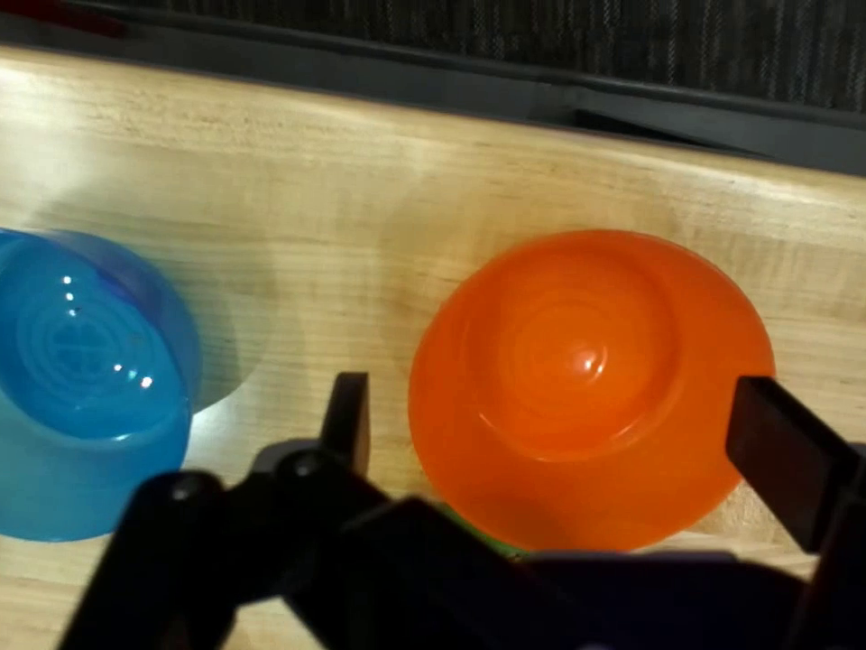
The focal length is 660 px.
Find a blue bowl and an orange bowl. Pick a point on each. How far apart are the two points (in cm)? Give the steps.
Blue bowl: pixel (77, 343), depth: about 26.5 cm
Orange bowl: pixel (573, 361), depth: about 26.3 cm
Offset in the image plane: about 19.8 cm
Depth offset = 26.5 - 26.3 = 0.2 cm
Total distance = sqrt(offset in the image plane^2 + depth offset^2) = sqrt(19.8^2 + 0.2^2) = 19.8 cm
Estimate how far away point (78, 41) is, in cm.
108.2
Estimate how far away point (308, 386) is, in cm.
27.2
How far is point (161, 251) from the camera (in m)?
0.254
